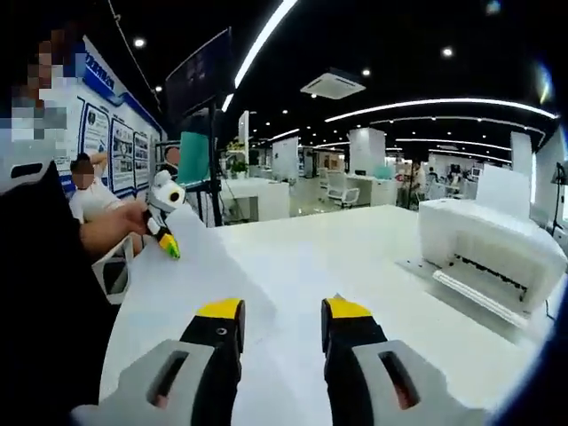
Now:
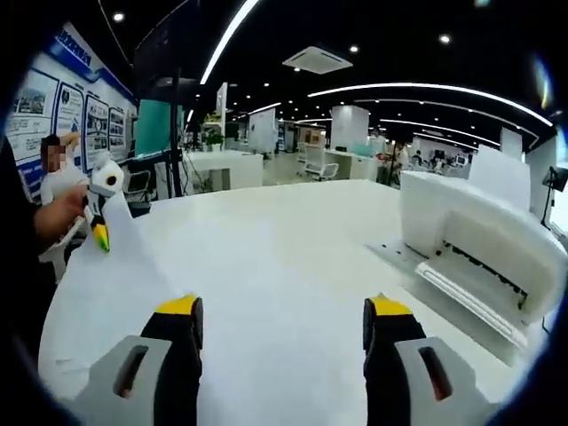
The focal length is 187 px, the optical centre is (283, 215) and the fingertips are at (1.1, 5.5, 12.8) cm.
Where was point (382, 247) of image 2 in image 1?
[407, 262]
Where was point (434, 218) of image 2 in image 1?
[446, 238]
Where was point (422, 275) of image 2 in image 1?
[438, 279]
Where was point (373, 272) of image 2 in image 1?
[399, 282]
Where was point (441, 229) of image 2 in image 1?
[452, 245]
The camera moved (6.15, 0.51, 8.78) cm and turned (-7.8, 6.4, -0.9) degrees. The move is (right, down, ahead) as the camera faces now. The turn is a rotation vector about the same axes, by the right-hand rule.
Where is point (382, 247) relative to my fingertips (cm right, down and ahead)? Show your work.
Match in image 1: (407, 262)
Lens distortion: too large to triangulate
Depth ≈ 30.8 cm
Right of the camera ≈ 18.3 cm
Down from the camera ≈ 5.8 cm
From the fingertips = (right, down, depth) - fingertips = (18.3, 5.8, 30.8) - (1.1, 5.5, 12.8) = (17.2, 0.3, 18.0) cm
Would closing now pinch that exact spot? no
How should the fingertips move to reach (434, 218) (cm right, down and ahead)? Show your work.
Match in image 1: (446, 238)
Lens distortion: too large to triangulate
Depth ≈ 21.8 cm
Right of the camera ≈ 23.2 cm
Down from the camera ≈ 0.4 cm
From the fingertips = (right, down, depth) - fingertips = (23.2, 0.4, 21.8) - (1.1, 5.5, 12.8) = (22.1, -5.1, 9.0) cm
Would closing now pinch that exact spot? no
